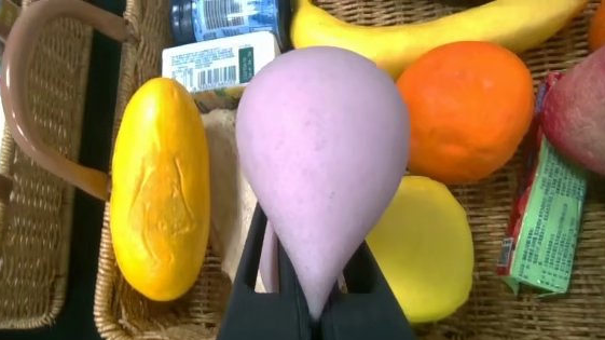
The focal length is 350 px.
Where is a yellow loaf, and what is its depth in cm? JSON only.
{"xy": [159, 200], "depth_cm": 17.3}
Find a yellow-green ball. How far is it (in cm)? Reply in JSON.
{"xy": [426, 250], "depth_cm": 17.0}
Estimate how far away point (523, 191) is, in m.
0.200
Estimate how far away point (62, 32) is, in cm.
29.0
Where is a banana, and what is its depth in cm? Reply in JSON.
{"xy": [435, 31], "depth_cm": 20.6}
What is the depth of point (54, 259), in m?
0.272
